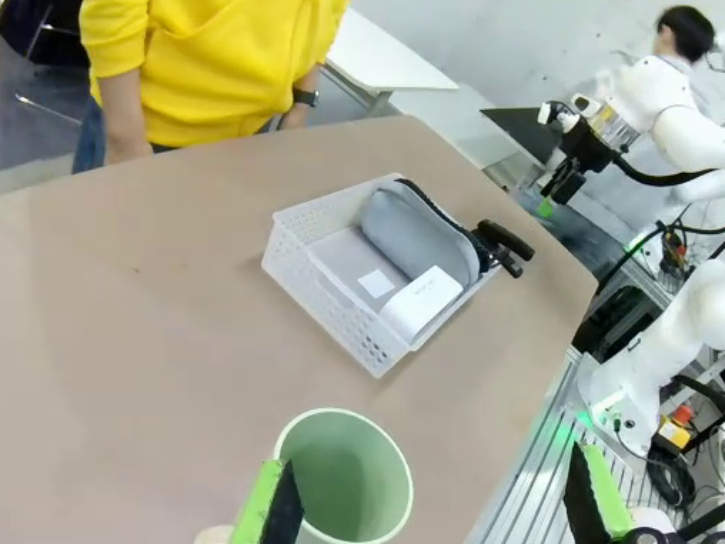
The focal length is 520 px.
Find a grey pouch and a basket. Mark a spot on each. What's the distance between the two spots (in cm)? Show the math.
Grey pouch: pixel (403, 223), depth ~ 70.3 cm
Basket: pixel (330, 240), depth ~ 69.8 cm
Difference across the image ~ 10.2 cm
Depth difference = 70.3 - 69.8 = 0.5 cm
Straight-line distance = sqrt(difference across the image**2 + depth difference**2) = sqrt(10.2**2 + 0.5**2) = 10.2 cm
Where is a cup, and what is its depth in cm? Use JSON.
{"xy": [353, 473], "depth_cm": 34.1}
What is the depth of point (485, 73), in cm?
331.5
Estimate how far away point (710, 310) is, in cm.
76.9
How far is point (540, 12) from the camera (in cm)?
294.0
